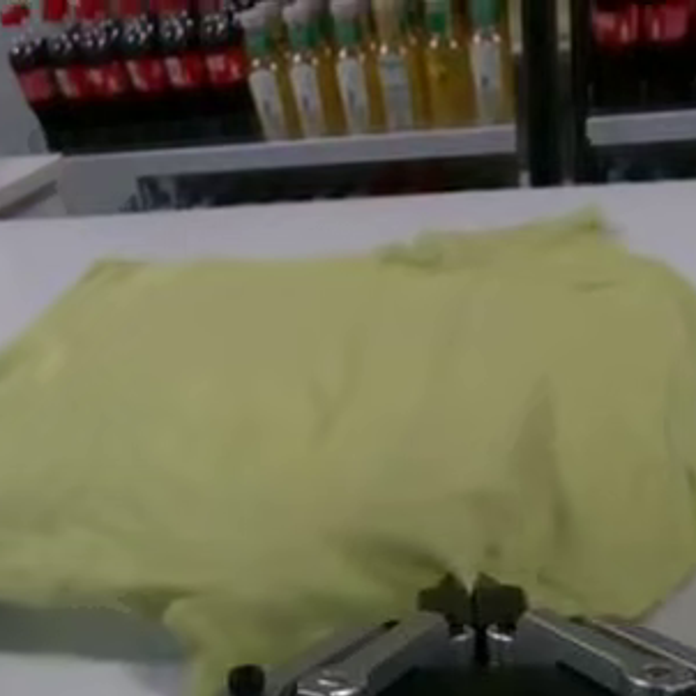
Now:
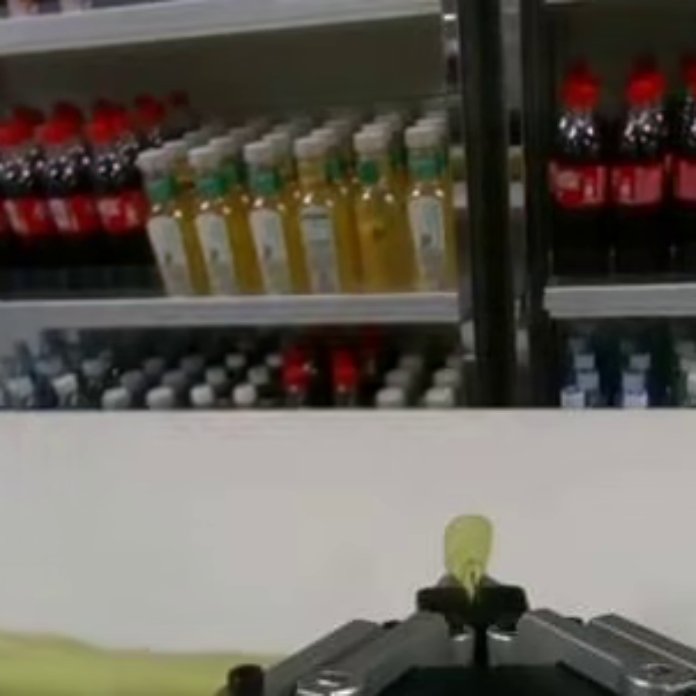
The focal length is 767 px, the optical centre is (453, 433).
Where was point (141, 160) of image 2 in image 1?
[240, 19]
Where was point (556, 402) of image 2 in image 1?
hidden
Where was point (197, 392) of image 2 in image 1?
hidden
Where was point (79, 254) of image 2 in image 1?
[191, 107]
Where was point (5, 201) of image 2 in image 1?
[127, 62]
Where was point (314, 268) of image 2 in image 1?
[391, 110]
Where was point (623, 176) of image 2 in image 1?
[654, 15]
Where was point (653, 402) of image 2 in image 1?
hidden
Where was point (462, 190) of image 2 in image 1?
[517, 37]
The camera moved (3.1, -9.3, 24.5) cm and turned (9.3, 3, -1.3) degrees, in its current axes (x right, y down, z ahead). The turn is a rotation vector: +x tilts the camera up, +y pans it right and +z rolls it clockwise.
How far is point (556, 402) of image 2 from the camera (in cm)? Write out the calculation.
In image 1: hidden, so can't triangulate
Depth: about 108.9 cm
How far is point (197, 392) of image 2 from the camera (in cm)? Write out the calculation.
In image 1: hidden, so can't triangulate
Depth: about 112.4 cm
